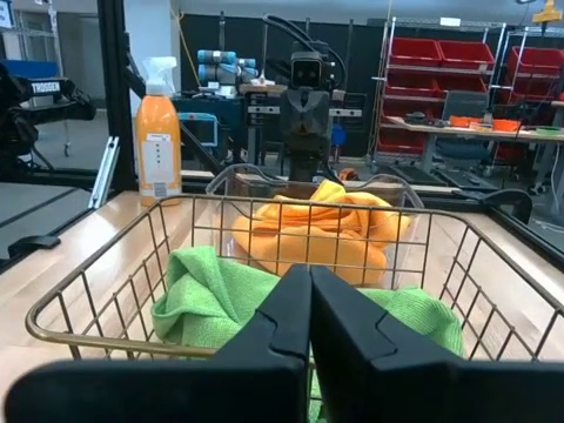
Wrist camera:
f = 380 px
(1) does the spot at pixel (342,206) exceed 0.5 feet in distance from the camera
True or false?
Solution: true
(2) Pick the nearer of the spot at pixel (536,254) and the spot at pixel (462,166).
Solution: The spot at pixel (536,254) and the spot at pixel (462,166) differ in depth, and the closer of them is the spot at pixel (536,254).
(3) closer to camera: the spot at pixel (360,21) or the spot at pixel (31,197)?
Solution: Comparing the spot at pixel (360,21) and the spot at pixel (31,197), the smaller distance from the camera belongs to the spot at pixel (31,197).
